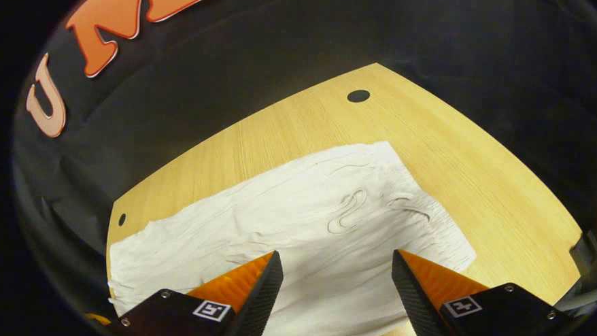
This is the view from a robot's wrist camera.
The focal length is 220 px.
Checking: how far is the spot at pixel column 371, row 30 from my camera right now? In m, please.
About 0.429 metres.
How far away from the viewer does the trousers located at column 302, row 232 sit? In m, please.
About 0.302 metres.
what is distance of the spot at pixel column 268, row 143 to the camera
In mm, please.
About 473 millimetres.
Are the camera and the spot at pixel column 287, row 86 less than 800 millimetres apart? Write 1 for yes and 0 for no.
1
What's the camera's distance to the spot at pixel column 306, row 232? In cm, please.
About 29.9 centimetres.
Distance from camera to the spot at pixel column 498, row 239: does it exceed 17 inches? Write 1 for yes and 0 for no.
0
